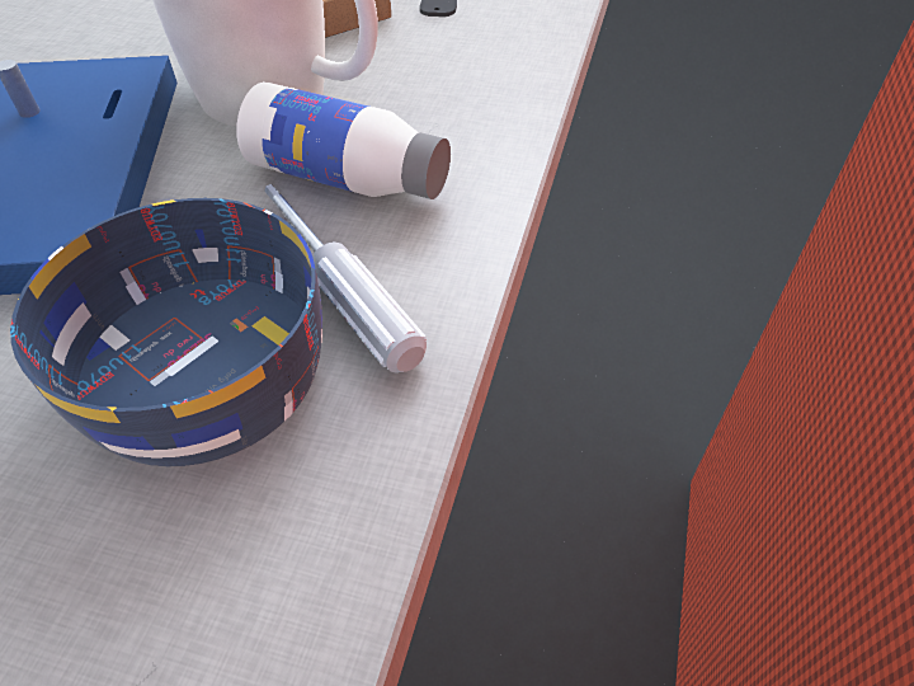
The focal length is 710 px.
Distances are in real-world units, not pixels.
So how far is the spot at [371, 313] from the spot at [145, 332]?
About 0.101 m.

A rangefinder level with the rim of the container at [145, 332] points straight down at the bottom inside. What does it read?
About 0.042 m.

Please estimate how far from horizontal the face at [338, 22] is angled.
About 90°.

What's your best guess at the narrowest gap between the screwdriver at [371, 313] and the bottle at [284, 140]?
About 0.012 m.

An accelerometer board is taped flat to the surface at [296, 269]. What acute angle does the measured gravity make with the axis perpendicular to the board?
About 84°.

